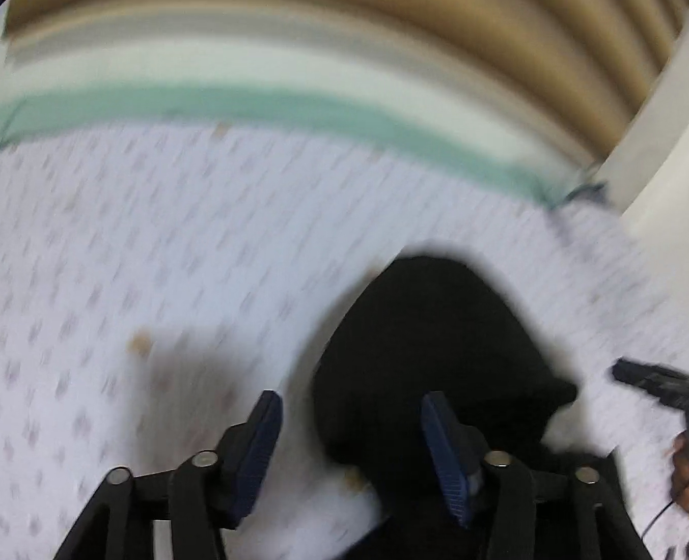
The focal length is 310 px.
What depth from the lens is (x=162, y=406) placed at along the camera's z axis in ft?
0.579

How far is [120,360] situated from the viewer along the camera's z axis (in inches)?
7.07

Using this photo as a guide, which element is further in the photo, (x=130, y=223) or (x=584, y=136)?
(x=584, y=136)

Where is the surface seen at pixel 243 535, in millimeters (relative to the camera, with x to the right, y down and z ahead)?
(-70, 166, 149)

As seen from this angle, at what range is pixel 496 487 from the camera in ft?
0.199

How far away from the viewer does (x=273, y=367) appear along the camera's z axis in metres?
0.227

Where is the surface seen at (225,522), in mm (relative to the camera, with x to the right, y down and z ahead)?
(-31, 60, 58)

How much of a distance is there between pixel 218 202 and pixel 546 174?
0.792m

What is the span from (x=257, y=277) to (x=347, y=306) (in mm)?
84

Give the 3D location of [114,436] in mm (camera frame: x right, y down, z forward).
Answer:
(-157, 100, 150)

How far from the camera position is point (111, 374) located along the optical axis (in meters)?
0.171

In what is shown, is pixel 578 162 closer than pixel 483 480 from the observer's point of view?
No

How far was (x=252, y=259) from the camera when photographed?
270 mm

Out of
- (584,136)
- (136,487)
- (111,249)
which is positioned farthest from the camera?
(584,136)

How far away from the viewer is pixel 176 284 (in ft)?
0.751

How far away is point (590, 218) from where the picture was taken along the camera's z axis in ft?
1.901

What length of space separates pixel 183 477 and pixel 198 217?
0.254m

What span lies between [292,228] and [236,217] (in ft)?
0.186

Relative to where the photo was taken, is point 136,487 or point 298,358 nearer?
point 136,487

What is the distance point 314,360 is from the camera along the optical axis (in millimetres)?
243

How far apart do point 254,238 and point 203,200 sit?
0.068 m

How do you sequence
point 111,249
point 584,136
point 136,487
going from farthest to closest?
point 584,136
point 111,249
point 136,487

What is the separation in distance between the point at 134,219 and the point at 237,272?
0.118 meters
